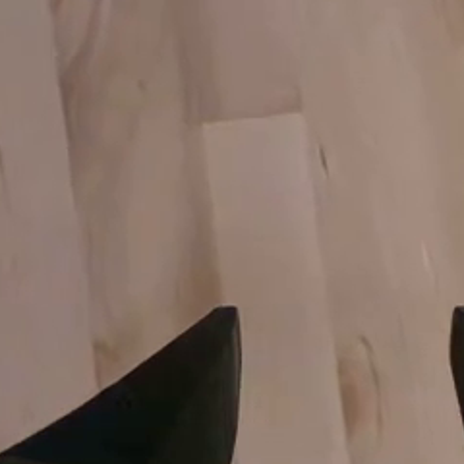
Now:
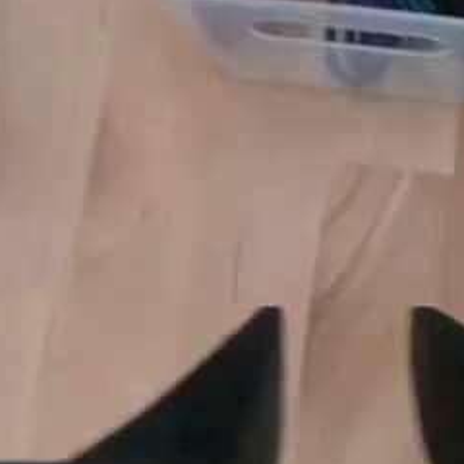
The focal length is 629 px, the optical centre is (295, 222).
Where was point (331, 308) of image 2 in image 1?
[80, 78]
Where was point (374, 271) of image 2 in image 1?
[111, 35]
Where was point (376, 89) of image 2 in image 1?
out of view
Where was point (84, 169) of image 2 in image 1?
out of view
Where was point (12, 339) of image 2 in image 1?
out of view
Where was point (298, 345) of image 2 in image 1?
[59, 120]
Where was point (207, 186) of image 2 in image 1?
out of view
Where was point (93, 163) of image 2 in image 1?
out of view
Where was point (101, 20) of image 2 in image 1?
out of view
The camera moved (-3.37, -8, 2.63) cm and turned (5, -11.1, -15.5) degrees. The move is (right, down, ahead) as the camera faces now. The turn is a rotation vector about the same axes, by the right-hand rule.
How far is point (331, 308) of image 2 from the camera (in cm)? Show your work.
Same point in image 1: (80, 78)
Lens distortion: small
With the camera's turn undone = (80, 78) rotated by (-5, 11.1, 15.5) degrees = (246, 106)
Parallax in y = 106 - 308 = -202 px
Pixels from centre = 106 - 222 = -116 px
Depth = (focal length × move down - pixels from centre × move ahead) / parallax = (629 × (-8) - (-116) × 2.63) / (-202) = (-5032 - (-305.08)) / (-202) = -4726.92 / (-202) = 23.4 cm
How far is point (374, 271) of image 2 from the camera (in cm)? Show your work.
Same point in image 1: (111, 35)
Lens distortion: small
With the camera's turn undone = (111, 35) rotated by (-5, 11.1, 15.5) degrees = (285, 73)
Parallax in y = 73 - 271 = -198 px
Pixels from centre = 73 - 222 = -149 px
Depth = (focal length × move down - pixels from centre × move ahead) / parallax = (629 × (-8) - (-149) × 2.63) / (-198) = (-5032 - (-391.87)) / (-198) = -4640.13 / (-198) = 23.4 cm
